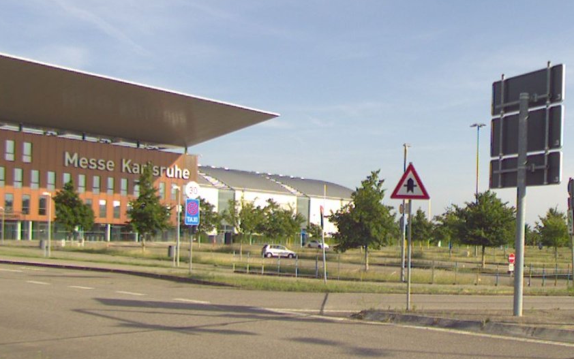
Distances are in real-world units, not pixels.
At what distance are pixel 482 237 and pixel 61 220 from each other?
49.2m

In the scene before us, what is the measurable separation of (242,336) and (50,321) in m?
4.03

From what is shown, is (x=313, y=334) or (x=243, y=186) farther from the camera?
(x=243, y=186)

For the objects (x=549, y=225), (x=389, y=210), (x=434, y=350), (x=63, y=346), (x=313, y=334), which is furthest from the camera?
(x=549, y=225)

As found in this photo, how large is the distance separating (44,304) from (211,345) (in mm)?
7402

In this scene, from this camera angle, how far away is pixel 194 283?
76.4 ft

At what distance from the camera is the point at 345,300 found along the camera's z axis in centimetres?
1724

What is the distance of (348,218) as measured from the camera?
51.8 metres

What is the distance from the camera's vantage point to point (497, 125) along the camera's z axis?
14068mm

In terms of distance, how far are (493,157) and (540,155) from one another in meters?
1.26

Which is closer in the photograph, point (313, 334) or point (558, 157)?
point (313, 334)

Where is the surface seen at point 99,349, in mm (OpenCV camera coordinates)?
(-2550, 2266, 9492)

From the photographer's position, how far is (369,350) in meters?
9.33

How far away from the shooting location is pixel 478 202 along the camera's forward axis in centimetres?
6331

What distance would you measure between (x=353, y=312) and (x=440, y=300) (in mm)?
4054

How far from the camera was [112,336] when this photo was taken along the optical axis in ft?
35.4

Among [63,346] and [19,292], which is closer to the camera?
[63,346]

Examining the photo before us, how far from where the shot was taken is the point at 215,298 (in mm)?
17445

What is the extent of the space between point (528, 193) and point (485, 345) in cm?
422

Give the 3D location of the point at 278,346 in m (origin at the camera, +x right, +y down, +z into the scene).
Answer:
(-0.12, 2.32, 9.70)

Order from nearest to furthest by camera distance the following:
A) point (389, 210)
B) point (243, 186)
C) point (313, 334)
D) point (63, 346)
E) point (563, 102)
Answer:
point (63, 346) → point (313, 334) → point (563, 102) → point (389, 210) → point (243, 186)

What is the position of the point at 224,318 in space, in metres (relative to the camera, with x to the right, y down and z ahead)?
(-1.20, 2.61, 13.24)

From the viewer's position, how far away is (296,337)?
10.5 meters
